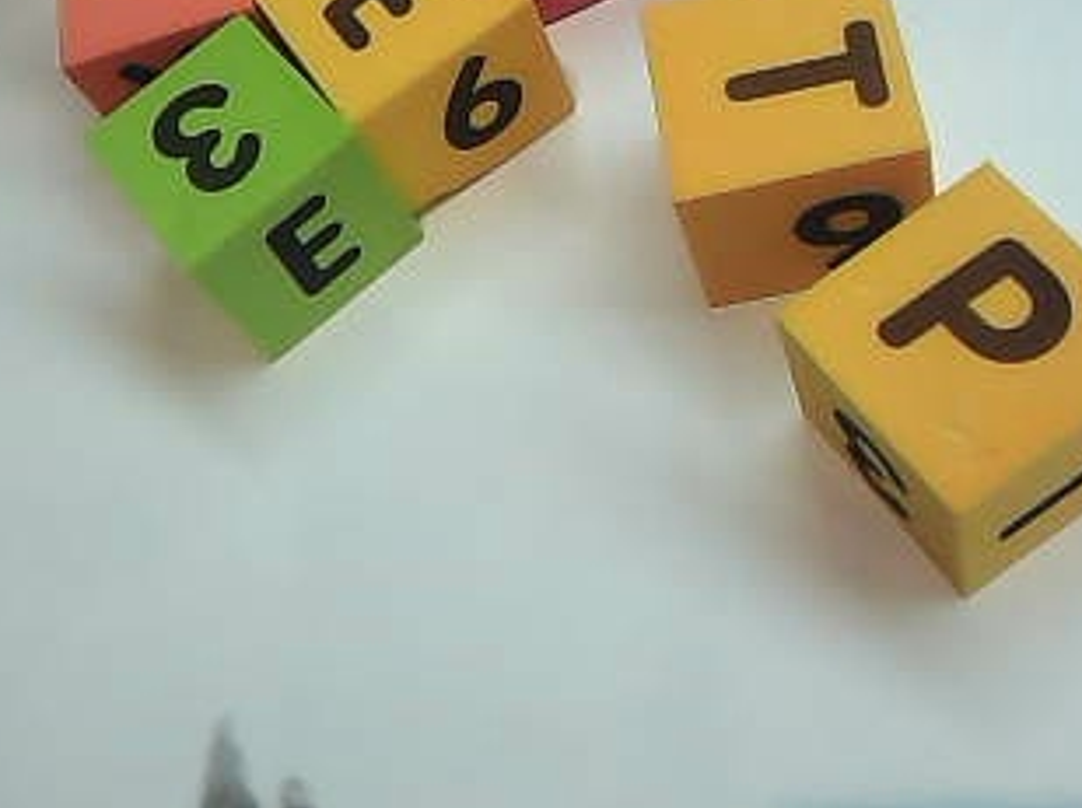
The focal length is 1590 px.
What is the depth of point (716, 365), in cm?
35.3
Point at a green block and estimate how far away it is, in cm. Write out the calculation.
Location: (264, 190)
Endpoints: (168, 72), (349, 299)
Span in pixels = sqrt((349 - 168)**2 + (299 - 72)**2) = 290 px
True span ~ 7.0 cm
Depth = focal length * true span / span in pixels = 1590 * 7.0 / 290 = 38.4 cm
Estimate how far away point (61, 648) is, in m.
0.370
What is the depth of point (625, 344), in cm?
36.2
